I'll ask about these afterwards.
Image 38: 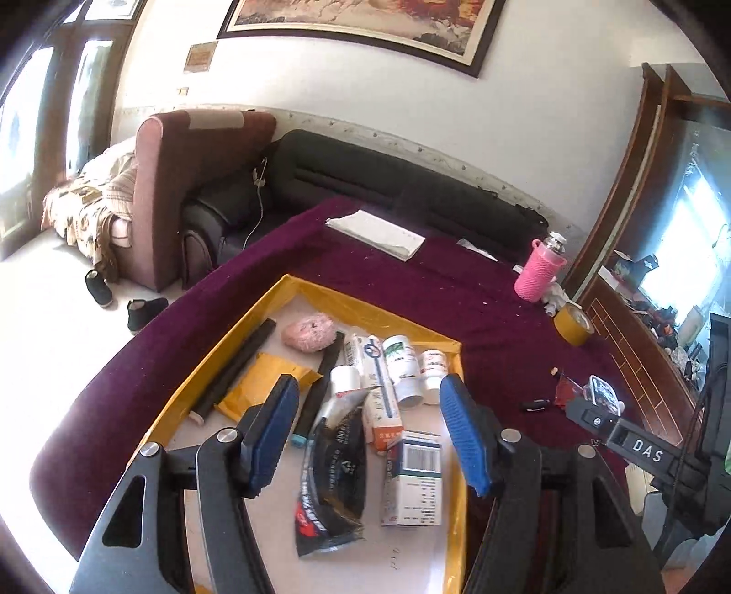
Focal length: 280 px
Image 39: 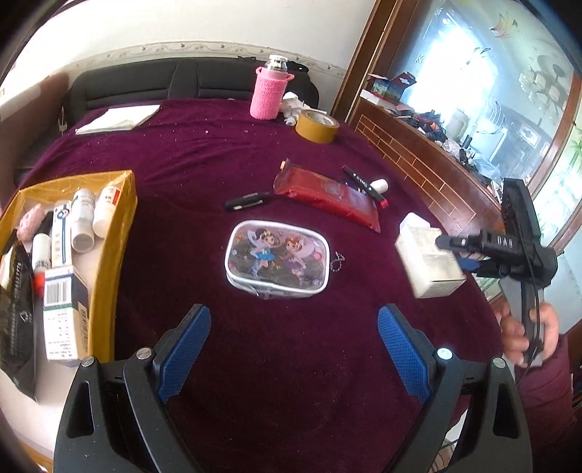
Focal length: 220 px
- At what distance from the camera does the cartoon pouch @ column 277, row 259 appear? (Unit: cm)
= 20.4
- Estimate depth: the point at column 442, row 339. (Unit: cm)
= 22.1
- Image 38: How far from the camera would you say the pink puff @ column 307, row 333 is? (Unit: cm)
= 27.4
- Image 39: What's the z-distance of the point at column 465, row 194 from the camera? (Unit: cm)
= 73.3
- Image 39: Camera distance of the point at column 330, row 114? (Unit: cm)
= 154.5
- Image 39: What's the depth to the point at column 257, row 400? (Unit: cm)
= 14.1
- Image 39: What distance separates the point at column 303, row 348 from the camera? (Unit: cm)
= 18.1
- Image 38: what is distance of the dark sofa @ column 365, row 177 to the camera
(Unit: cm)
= 141.8
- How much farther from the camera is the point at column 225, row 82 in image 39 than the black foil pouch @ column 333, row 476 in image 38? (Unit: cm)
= 93.8
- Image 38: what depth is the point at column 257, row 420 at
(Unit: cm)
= 8.2
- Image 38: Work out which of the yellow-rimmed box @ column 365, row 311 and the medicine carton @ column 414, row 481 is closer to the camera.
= medicine carton
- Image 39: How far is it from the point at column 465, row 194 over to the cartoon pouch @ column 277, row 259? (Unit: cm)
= 95.8
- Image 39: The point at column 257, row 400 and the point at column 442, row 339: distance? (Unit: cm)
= 23.4
